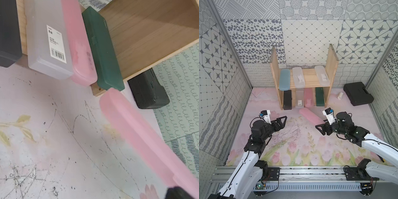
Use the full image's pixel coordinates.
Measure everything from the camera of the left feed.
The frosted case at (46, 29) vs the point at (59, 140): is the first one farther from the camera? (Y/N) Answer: N.
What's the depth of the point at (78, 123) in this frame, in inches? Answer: 17.1 in.
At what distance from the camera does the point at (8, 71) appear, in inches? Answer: 12.9 in.
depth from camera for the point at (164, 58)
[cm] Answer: 44.6 cm.
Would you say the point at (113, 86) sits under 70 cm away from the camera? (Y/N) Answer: Y.
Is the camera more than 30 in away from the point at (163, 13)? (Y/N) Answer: N.
